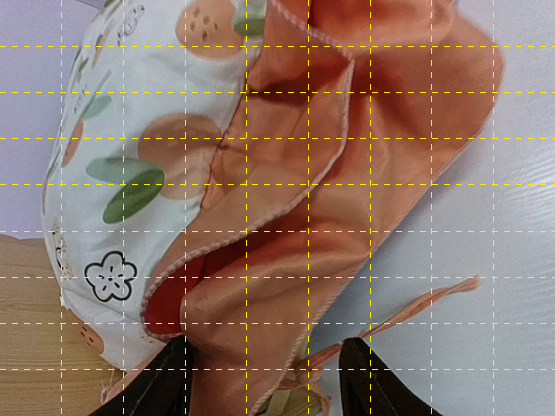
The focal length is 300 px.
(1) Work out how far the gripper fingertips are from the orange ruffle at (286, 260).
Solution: about 3.5 centimetres
